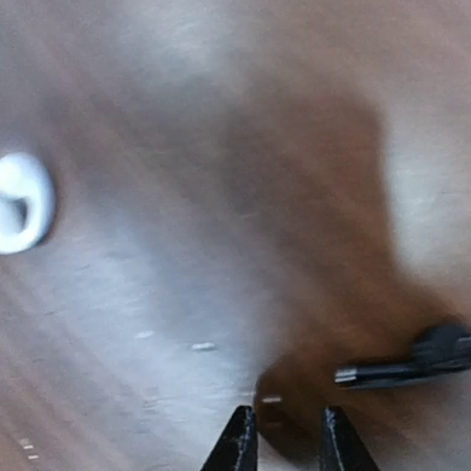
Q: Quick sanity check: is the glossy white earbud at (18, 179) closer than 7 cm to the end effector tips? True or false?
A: false
